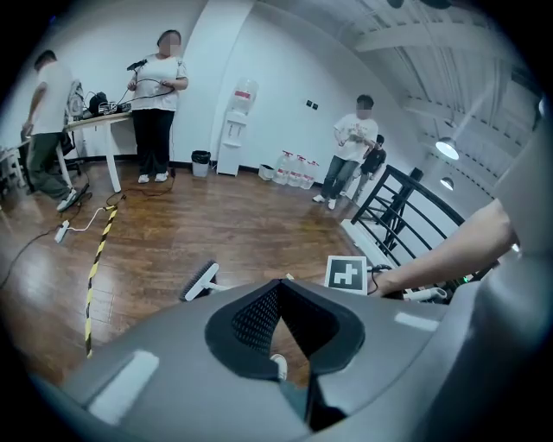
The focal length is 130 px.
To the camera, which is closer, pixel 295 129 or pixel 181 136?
pixel 181 136

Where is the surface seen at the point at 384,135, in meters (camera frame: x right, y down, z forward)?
(2.588, -1.973, 2.272)

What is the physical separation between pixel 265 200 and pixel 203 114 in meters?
1.443

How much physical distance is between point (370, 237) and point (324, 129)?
191.9cm

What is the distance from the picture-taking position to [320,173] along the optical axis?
253.2 cm

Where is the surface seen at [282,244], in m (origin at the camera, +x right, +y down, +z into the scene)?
(0.045, 0.234, 1.089)

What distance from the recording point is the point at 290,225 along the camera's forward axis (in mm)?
1343

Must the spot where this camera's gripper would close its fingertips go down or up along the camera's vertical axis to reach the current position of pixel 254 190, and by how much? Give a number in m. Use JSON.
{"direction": "up", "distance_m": 0.411}

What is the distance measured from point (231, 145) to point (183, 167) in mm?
763

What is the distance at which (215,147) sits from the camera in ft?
5.364

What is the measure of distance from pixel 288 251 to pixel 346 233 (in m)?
1.018

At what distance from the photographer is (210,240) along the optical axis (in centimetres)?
88.0

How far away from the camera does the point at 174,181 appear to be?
4.170 ft

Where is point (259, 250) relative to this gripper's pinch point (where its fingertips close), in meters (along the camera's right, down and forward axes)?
(-0.138, 0.201, 0.852)

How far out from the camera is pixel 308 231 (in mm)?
1364

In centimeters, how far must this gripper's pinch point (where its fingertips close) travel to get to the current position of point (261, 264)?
81.9

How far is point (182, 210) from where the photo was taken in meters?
1.001

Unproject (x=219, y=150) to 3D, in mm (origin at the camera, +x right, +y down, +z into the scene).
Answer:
(-770, -903, 1572)

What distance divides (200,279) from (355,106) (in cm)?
322.6

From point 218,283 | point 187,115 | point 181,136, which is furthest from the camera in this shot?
point 181,136

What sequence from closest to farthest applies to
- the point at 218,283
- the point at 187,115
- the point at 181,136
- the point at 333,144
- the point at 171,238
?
the point at 218,283, the point at 171,238, the point at 187,115, the point at 181,136, the point at 333,144

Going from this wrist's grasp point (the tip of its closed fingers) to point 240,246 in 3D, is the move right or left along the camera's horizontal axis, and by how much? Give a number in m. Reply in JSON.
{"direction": "left", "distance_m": 0.276}

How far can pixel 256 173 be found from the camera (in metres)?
2.195

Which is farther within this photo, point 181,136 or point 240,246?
point 181,136

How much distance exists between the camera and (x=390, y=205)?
71.05 inches

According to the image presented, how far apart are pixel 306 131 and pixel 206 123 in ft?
5.025
